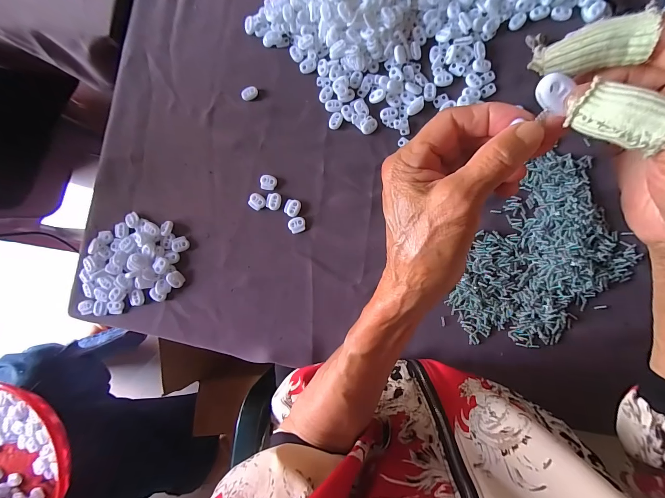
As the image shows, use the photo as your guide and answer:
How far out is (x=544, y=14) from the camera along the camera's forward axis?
14.86 inches

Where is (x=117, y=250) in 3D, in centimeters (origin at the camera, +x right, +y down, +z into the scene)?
(-28.9, 0.2, 41.3)

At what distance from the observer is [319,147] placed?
0.41 m

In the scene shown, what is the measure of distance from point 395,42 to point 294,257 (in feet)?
0.99

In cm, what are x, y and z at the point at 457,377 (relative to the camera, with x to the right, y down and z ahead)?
(12.8, 13.2, 31.5)

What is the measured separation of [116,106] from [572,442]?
679 millimetres

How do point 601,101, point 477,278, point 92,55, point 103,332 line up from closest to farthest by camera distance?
point 601,101 < point 477,278 < point 92,55 < point 103,332

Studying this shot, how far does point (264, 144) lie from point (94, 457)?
0.66 m

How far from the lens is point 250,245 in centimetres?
40.9

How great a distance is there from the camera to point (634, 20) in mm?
128

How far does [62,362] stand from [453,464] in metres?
0.69

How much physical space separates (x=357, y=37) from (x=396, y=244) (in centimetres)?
33.5

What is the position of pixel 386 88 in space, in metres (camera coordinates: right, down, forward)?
(0.068, -0.204, 0.391)

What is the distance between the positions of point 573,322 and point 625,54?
31.8cm

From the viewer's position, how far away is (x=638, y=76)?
0.14 meters

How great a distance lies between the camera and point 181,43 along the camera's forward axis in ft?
1.42

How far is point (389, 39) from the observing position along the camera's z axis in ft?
1.26

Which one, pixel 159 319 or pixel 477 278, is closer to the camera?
pixel 477 278

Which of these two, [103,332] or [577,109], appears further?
[103,332]

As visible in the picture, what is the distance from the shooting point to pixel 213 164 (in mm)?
419

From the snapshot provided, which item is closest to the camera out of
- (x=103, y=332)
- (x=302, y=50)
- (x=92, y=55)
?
(x=302, y=50)

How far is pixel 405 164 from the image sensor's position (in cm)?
17.3
